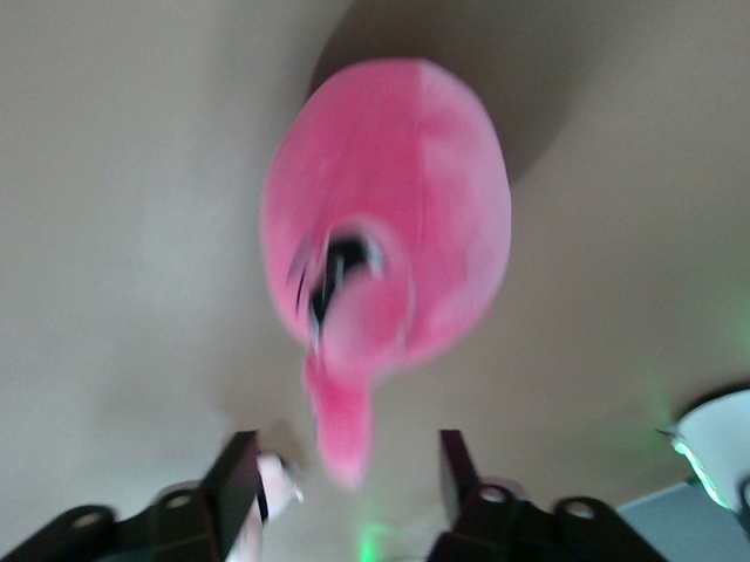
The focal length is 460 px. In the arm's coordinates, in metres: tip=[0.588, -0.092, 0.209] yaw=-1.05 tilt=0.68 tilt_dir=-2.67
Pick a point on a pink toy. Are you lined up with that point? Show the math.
Pink toy: pixel (387, 211)
Where the gripper would land if it went straight down: (352, 373)
Gap right in the picture ≈ 0.014 m
Gap up in the picture ≈ 0.042 m
Picture right, in the arm's axes = (cos(yaw), sin(yaw)) = (cos(-1.05), sin(-1.05)) = (0.498, -0.867)
Picture up, in the arm's axes = (-sin(yaw), cos(yaw)) = (0.867, 0.498)
Move = gap right × picture right + gap up × picture up = 0.014 × (0.498, -0.867) + 0.042 × (0.867, 0.498) = (0.043, 0.009) m
Target = tip + move = (0.588, -0.092) + (0.043, 0.009) = (0.631, -0.083) m
Distance to move = √(0.043² + 0.009²) = 0.044 m
Lined up (within 0.02 m)? 0.044 ≥ 0.02, so no
